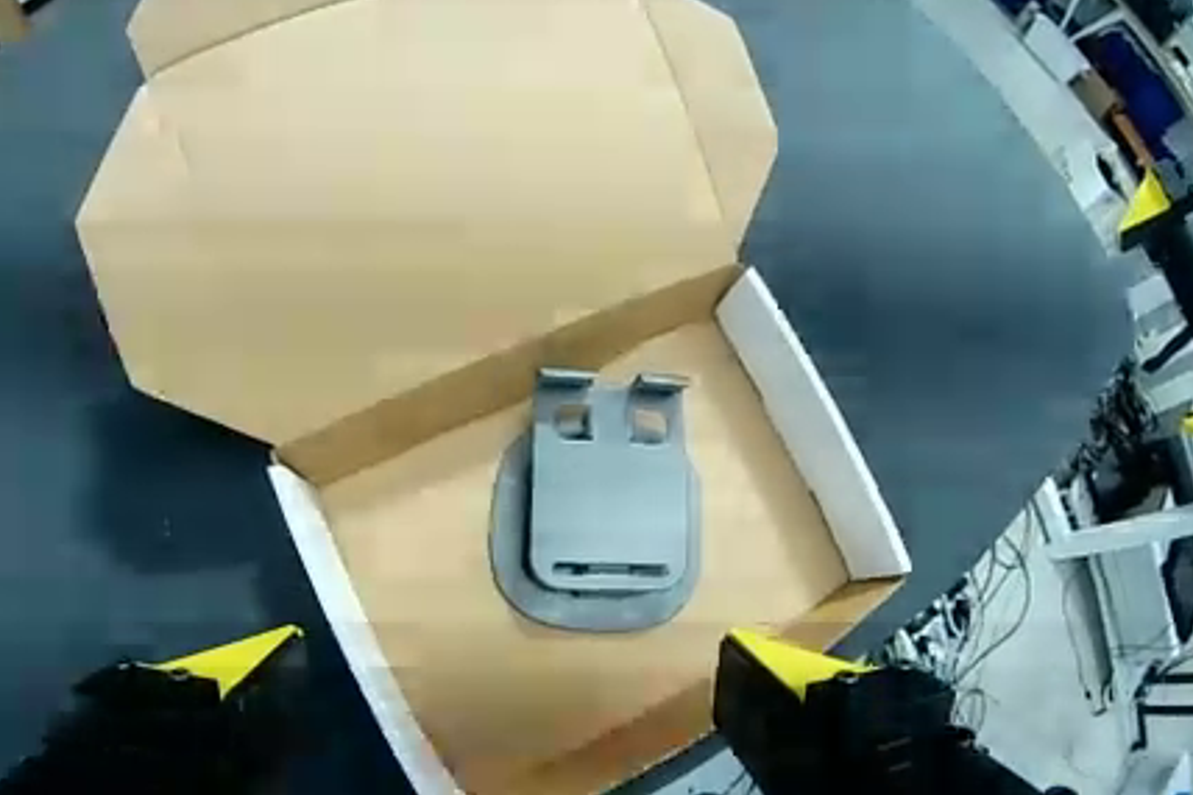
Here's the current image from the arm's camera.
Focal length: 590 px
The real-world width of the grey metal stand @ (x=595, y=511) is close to 3.0 in.
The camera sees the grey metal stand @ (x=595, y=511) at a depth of 8.1 in.
